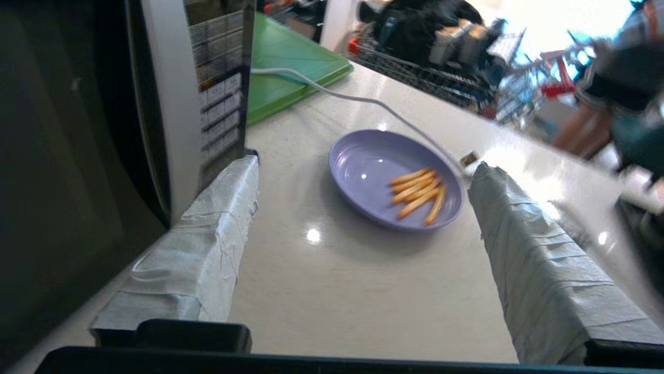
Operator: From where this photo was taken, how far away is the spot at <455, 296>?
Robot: 38.8 centimeters
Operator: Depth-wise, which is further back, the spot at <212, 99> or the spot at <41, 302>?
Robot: the spot at <212, 99>
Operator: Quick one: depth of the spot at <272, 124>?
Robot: 54.5 centimeters
